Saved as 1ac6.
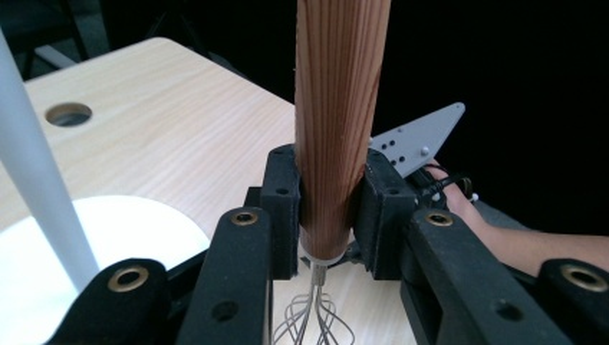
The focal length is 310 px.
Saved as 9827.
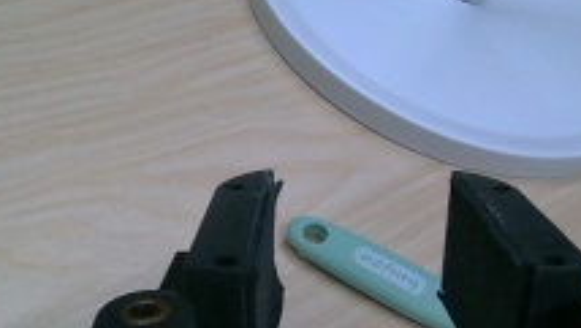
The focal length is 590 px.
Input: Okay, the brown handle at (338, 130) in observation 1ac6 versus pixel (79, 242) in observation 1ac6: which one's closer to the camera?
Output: The brown handle at (338, 130) in observation 1ac6.
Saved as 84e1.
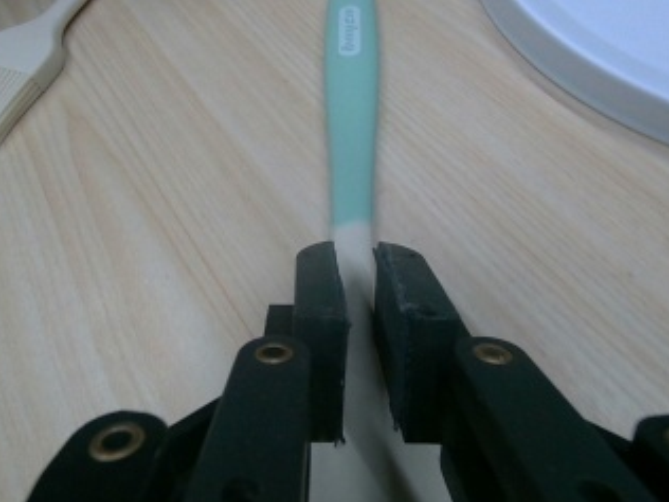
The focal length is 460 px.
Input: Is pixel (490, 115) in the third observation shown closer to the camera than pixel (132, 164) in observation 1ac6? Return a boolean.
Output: True
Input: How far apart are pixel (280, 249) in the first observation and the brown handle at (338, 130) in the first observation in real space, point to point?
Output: Roughly 3.5 cm.
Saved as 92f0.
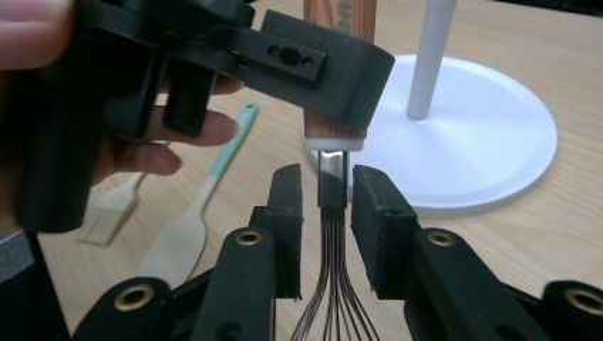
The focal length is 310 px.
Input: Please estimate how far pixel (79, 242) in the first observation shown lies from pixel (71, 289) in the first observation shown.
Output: Roughly 9.3 cm.
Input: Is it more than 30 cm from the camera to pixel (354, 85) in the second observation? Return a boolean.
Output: False
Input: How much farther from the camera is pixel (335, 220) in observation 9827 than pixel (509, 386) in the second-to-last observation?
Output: 13.5 cm.
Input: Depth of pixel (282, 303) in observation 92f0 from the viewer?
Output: Roughly 19.2 cm.
